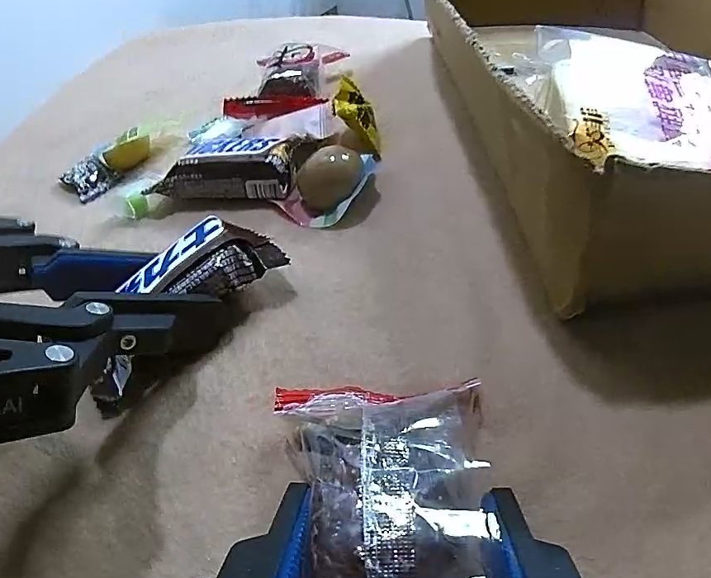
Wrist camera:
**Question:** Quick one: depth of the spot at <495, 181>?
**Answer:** The camera is 20 centimetres from the spot at <495, 181>.

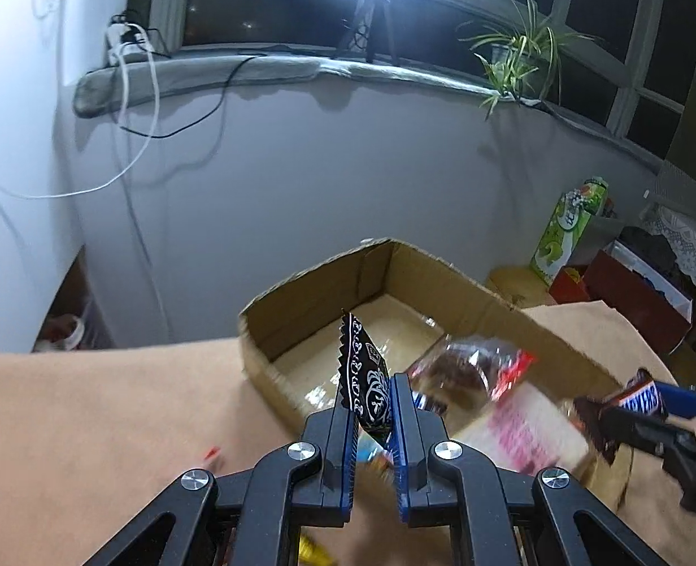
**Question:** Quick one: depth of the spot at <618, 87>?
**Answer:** The camera is 132 centimetres from the spot at <618, 87>.

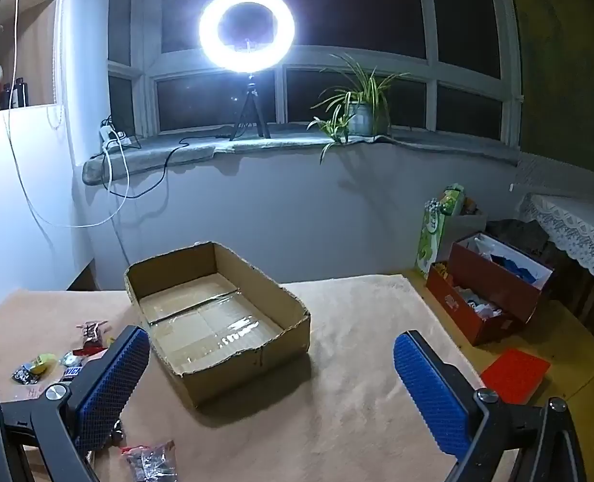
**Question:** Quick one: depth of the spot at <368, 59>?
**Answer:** The camera is 136 centimetres from the spot at <368, 59>.

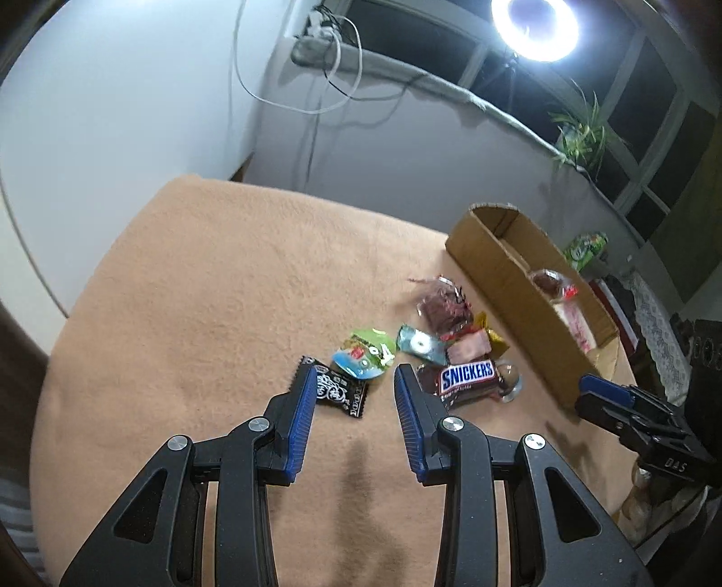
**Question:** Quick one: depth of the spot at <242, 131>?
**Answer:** The camera is 47 centimetres from the spot at <242, 131>.

